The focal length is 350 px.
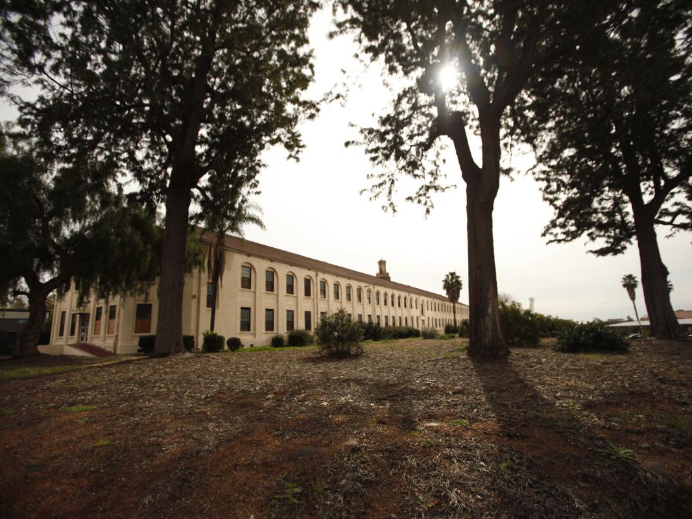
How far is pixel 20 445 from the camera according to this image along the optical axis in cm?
483

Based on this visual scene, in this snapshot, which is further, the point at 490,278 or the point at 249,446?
the point at 490,278

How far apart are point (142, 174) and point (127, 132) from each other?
2.72 m

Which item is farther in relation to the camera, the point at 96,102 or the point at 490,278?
the point at 96,102

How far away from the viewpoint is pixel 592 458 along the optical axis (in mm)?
3346

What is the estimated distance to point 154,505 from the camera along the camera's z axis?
3.24 m

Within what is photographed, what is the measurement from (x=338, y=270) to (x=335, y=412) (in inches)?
1711

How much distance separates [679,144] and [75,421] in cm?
2082

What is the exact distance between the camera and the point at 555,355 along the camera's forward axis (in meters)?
9.64

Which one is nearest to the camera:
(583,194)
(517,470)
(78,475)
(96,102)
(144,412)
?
(517,470)

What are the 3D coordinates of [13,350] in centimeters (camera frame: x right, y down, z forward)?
(-1608, 442, 1759)

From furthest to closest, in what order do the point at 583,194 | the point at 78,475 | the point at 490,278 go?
the point at 583,194 → the point at 490,278 → the point at 78,475

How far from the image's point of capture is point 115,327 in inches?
1029

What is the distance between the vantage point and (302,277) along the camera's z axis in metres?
37.0

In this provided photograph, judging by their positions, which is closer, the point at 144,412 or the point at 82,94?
the point at 144,412

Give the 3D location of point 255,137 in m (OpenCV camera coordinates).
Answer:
(-3.82, -5.15, 15.05)

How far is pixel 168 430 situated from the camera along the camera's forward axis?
16.1ft

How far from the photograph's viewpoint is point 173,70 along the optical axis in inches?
559

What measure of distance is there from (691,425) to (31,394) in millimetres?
11318

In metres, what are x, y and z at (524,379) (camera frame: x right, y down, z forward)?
(3.39, 2.26, 6.57)

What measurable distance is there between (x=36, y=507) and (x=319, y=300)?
35765mm

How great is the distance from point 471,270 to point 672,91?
6.98m

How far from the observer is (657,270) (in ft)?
48.7
